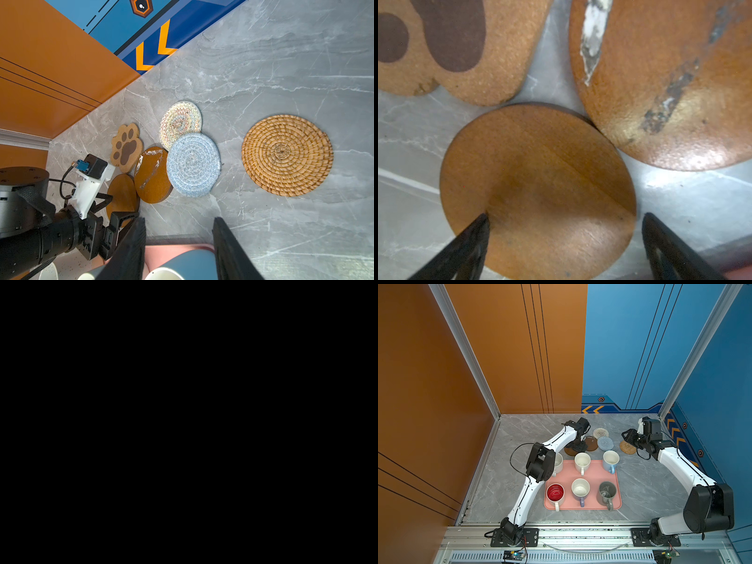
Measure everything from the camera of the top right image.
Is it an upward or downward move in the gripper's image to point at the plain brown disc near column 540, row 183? up
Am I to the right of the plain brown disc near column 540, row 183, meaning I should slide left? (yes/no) Yes.
